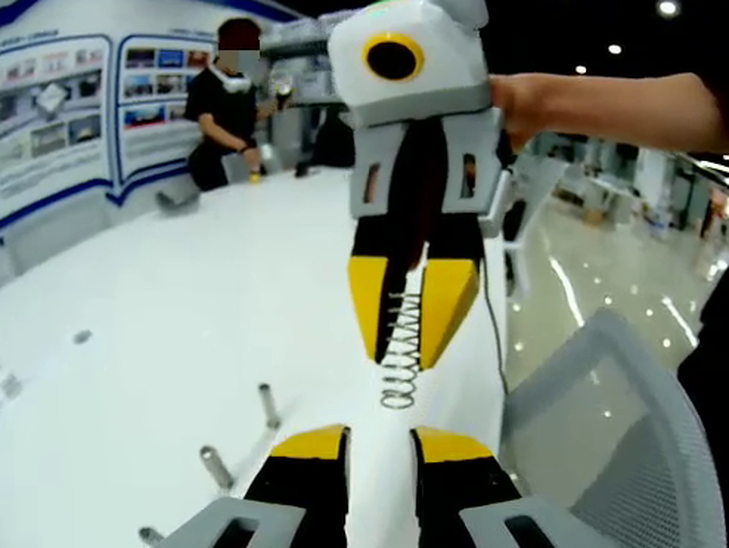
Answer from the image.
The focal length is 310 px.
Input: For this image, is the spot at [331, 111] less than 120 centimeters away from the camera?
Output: Nope
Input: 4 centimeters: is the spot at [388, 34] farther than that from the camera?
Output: Yep
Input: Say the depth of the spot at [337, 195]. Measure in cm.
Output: 116.0 centimeters or so.
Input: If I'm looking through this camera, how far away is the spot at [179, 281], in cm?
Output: Roughly 52.9 centimeters from the viewpoint.
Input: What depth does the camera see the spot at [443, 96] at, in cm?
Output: Depth: 13.2 centimeters.
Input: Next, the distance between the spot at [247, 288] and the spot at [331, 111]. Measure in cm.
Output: Somewhere around 234.1 centimeters.
